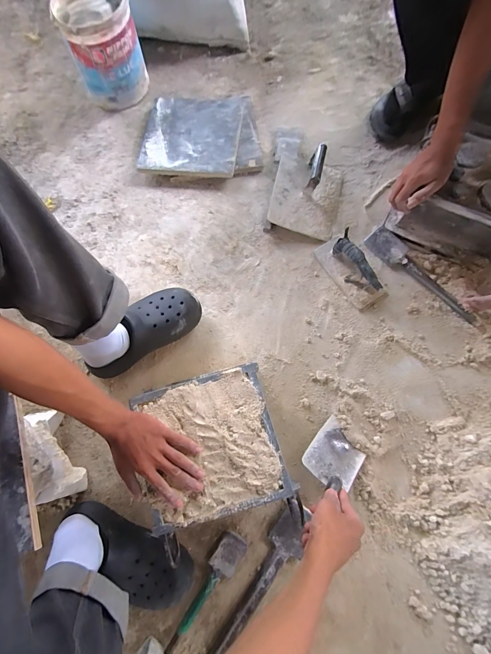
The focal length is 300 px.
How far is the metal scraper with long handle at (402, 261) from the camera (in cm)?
69.9
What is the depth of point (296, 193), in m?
0.712
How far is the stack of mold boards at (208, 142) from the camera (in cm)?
80.8
